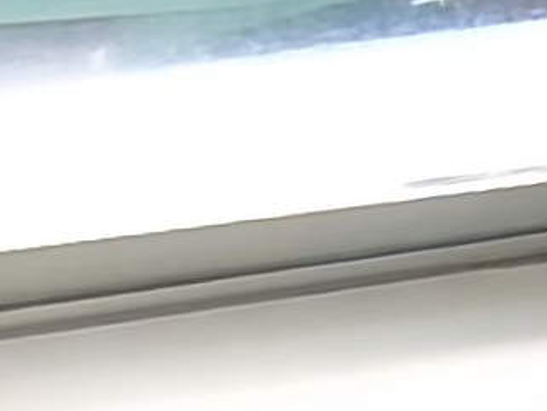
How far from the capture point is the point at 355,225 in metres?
0.627

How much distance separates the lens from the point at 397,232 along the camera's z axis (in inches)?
24.71

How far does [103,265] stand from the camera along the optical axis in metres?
0.624

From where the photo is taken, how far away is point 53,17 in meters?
0.460

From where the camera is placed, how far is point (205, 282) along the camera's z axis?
0.646m

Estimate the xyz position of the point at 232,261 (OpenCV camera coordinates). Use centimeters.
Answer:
(-2.3, 3.4, 63.5)

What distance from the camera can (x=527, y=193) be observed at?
617 mm

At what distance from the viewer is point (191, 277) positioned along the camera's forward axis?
0.638 metres

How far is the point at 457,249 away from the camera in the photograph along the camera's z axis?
2.076 feet

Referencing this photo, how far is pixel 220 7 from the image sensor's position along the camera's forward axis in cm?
46.3
